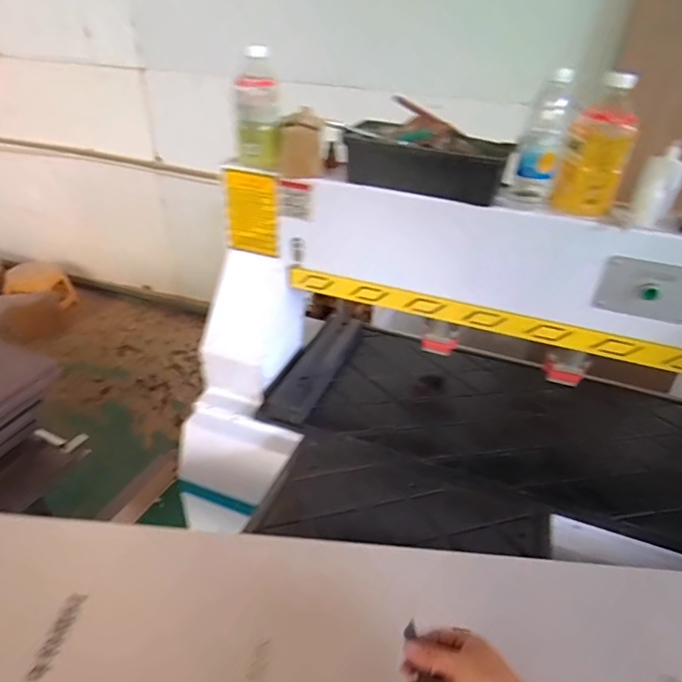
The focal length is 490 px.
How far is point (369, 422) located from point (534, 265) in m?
0.470

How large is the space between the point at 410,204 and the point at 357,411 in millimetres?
473

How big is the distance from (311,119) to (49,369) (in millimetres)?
1082

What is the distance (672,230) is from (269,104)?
739mm

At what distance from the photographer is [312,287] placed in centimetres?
107.3

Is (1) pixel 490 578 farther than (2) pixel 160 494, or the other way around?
(2) pixel 160 494

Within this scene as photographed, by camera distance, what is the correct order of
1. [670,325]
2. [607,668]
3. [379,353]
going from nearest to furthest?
1. [607,668]
2. [670,325]
3. [379,353]

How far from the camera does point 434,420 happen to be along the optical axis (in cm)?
111.0

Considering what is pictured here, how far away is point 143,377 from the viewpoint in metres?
2.534

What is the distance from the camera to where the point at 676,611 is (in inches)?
28.61

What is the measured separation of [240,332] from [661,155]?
855 mm

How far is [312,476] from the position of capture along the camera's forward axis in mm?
948

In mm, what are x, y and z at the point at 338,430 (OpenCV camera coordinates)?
(-5, 194, 1052)

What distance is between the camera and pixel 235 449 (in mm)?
1053

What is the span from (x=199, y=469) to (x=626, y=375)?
3.714 feet

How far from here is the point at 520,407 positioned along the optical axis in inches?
44.04

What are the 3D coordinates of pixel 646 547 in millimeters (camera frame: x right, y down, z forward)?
(543, 366, 866)

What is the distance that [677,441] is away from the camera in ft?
3.487

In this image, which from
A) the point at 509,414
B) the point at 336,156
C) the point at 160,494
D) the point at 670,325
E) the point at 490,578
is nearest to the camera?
the point at 490,578

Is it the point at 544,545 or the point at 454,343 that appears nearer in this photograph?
the point at 544,545

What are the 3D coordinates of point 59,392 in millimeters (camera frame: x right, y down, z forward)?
(-1277, 233, 2206)

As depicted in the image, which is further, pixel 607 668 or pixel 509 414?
pixel 509 414

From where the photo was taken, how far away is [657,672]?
26.01 inches
